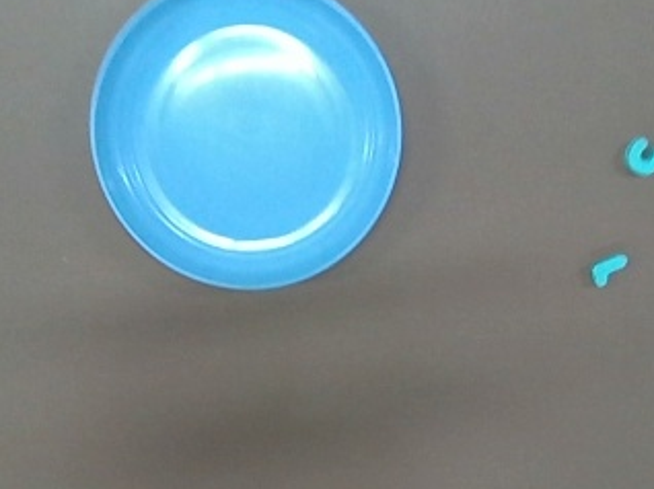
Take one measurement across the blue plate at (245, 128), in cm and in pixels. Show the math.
Physical span ≈ 19.7 cm
Edges: (91, 129), (400, 129)
Span in the image = 400 - 91 = 309 px
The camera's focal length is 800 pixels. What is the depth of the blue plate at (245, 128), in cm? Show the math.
Depth = focal length * physical span / span in the image = 800 * 19.7 / 309 = 51.0 cm
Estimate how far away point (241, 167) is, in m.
0.53
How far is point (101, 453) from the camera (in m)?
0.59
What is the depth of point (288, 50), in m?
0.51
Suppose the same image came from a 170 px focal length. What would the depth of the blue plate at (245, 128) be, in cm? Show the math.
Depth = focal length * physical span / span in the image = 170 * 19.7 / 309 = 10.8 cm
